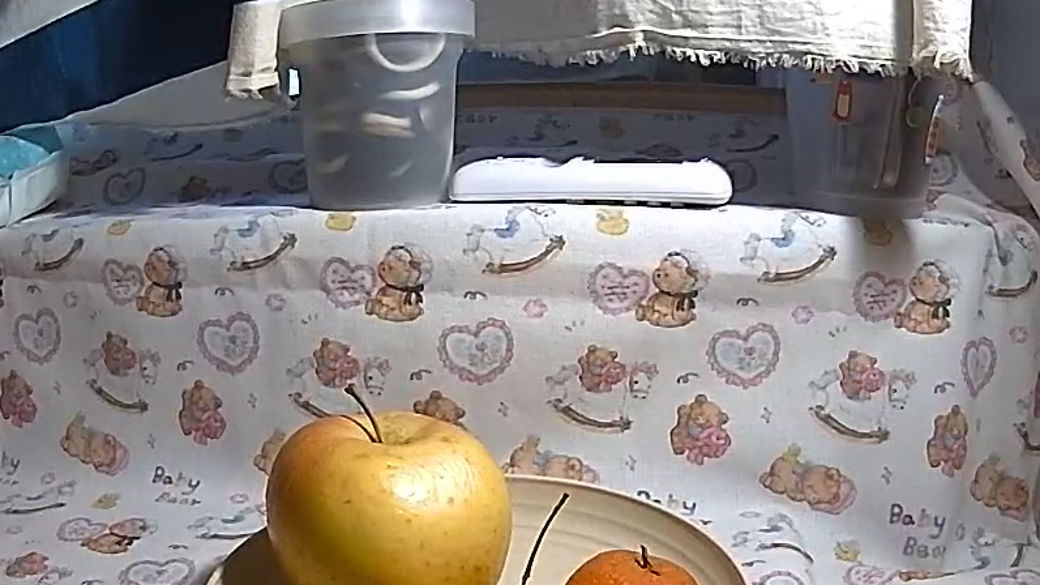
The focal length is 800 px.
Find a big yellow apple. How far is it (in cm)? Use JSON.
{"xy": [389, 508], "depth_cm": 24.3}
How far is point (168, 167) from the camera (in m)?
0.480
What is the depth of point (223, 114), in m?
0.432
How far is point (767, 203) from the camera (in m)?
0.410
